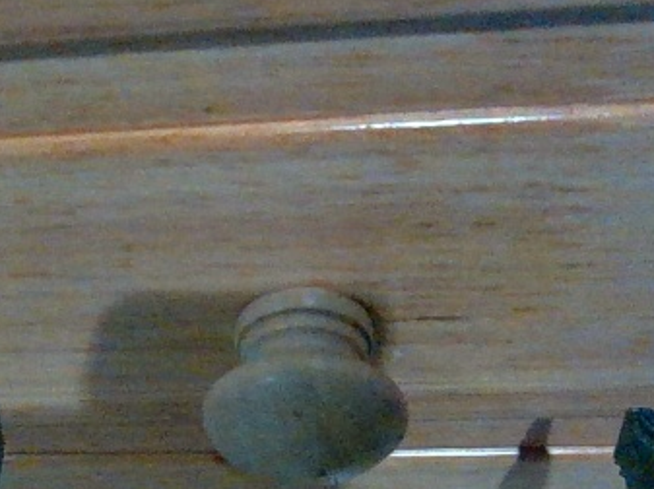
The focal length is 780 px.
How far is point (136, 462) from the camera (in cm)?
13.4
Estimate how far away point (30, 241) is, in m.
0.092
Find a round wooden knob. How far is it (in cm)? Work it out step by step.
Position in the image: (305, 410)
Edge pixels: (257, 299), (332, 480)
Span in pixels = √((332 - 257)² + (480 - 299)²) = 196 px
Physical span ≈ 2.3 cm
Depth = focal length × physical span / span in pixels = 780 × 2.3 / 196 = 9.2 cm
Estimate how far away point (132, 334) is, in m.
0.105
